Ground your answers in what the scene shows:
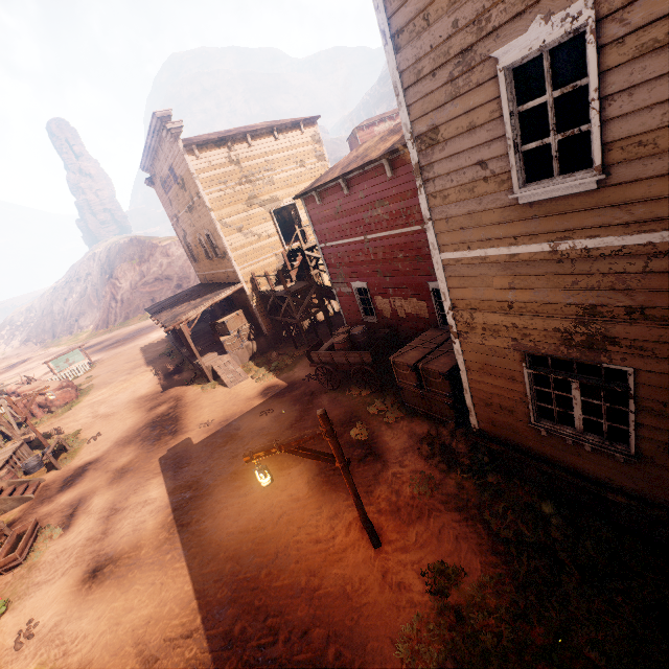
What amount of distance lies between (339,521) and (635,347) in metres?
6.51

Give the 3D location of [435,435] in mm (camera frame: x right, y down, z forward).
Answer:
(2589, 2589, 8586)

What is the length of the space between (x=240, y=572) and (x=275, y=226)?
1634cm

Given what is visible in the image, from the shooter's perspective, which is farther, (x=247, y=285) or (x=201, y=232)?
(x=201, y=232)

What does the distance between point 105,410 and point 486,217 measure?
892 inches

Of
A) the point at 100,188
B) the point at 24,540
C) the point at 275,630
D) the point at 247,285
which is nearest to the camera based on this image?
the point at 275,630

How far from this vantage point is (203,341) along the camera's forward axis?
75.3ft

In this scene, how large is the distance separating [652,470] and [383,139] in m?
10.3

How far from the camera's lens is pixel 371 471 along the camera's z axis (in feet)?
28.4

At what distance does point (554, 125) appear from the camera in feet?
12.4

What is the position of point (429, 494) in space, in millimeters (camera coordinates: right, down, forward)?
(2084, 3534, 7367)

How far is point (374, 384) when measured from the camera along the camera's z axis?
1223 centimetres

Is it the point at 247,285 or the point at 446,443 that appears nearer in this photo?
the point at 446,443

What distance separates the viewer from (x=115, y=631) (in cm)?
704

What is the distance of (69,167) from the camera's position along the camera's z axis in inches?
3051

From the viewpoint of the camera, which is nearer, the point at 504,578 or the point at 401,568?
the point at 504,578

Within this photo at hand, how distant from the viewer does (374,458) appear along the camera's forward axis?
905 cm

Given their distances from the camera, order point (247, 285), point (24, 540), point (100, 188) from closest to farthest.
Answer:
point (24, 540)
point (247, 285)
point (100, 188)

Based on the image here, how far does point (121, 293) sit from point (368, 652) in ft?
216

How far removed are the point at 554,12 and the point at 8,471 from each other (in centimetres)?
2116

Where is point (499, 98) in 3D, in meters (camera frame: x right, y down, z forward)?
(1.99, -2.85, 4.04)

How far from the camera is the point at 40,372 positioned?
39625 mm

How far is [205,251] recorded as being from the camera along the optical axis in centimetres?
2122
